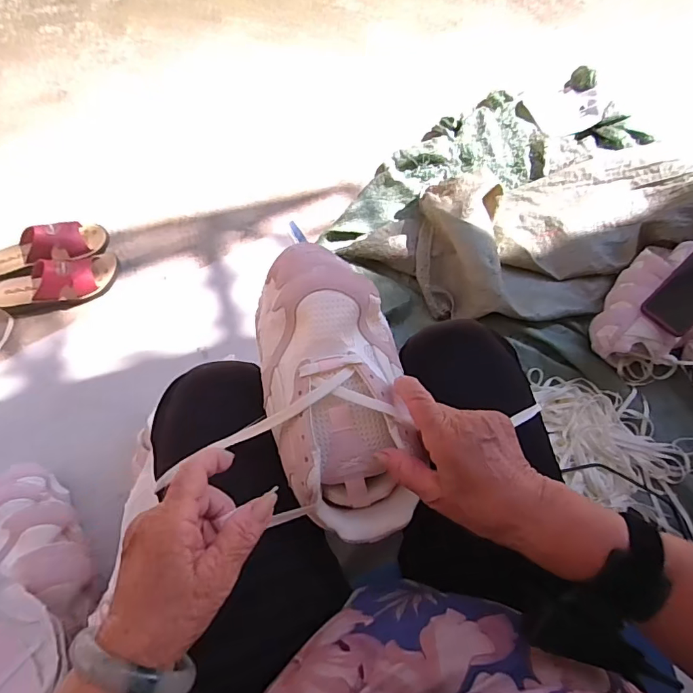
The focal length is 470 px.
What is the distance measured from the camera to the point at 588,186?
37.61 inches

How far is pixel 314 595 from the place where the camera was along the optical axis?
0.396 meters

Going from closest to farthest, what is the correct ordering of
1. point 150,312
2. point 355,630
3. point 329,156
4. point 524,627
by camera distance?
point 524,627 < point 355,630 < point 150,312 < point 329,156

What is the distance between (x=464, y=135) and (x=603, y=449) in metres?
0.757

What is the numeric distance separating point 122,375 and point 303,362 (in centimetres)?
65.8

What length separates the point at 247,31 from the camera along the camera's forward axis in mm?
1293

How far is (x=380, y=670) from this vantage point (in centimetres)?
29.5

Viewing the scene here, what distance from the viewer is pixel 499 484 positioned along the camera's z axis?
0.295m

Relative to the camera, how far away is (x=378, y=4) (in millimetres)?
1342

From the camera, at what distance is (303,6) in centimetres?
132.3

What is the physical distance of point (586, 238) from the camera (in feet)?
3.013

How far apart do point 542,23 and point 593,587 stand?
1.527 metres

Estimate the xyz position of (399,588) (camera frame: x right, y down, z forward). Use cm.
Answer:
(4.5, 20.3, 39.1)

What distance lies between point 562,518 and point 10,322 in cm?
101.4

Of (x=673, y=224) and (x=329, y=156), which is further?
(x=329, y=156)

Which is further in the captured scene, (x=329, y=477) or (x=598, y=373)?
(x=598, y=373)

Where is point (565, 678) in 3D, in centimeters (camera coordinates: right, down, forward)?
(13.9, 21.0, 28.7)

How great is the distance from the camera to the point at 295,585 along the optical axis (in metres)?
0.383

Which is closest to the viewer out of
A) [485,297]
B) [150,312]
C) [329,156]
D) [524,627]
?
[524,627]

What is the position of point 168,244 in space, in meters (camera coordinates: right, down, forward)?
(-0.366, -0.212, 0.993)

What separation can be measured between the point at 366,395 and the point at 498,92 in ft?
3.624

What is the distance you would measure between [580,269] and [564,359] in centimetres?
20.0
